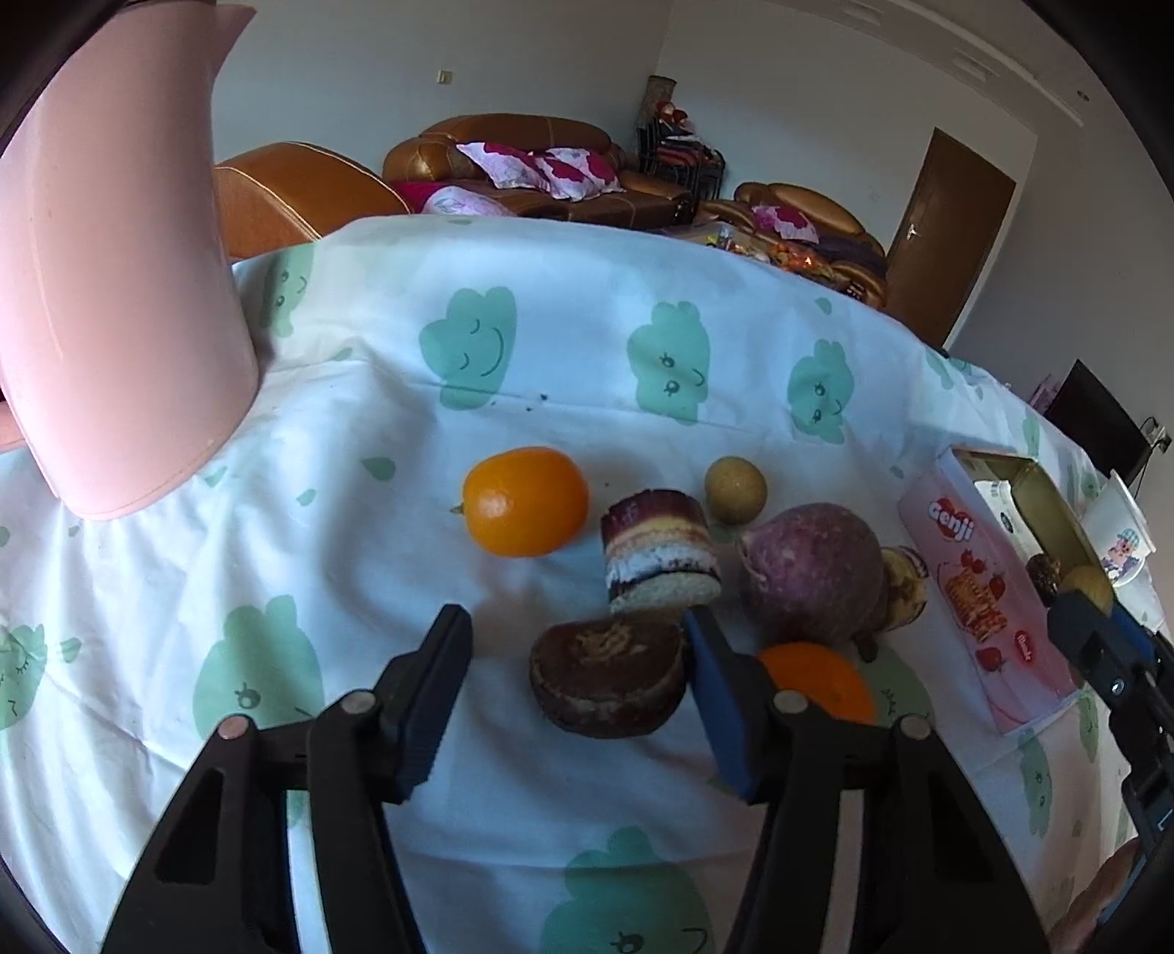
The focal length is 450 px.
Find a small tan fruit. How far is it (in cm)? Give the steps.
Pixel: (736, 490)
Edges: (736, 456), (736, 526)
Size in the image = 526 - 456 = 70 px
Physical size ≈ 2.7 cm
Depth = focal length * physical size / size in the image = 450 * 2.7 / 70 = 17.4 cm
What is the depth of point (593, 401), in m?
0.207
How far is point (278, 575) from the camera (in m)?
0.118
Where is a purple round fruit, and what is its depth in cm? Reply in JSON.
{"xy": [815, 573], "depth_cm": 11.1}
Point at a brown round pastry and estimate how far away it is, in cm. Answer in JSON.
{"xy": [610, 679], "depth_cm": 9.6}
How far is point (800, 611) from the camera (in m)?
0.111
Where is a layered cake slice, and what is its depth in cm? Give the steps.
Pixel: (661, 551)
Edges: (604, 554), (713, 542)
Size in the image = sqrt((713 - 604)^2 + (554 - 542)^2) = 110 px
Physical size ≈ 3.2 cm
Depth = focal length * physical size / size in the image = 450 * 3.2 / 110 = 13.1 cm
